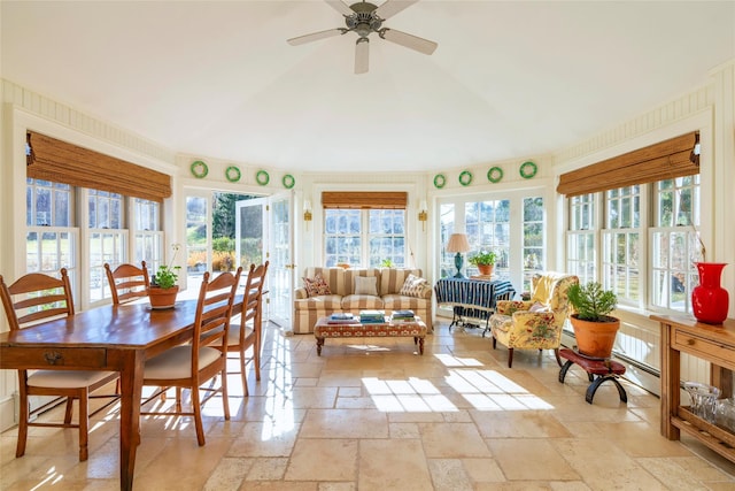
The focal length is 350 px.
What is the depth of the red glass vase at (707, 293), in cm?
211.5
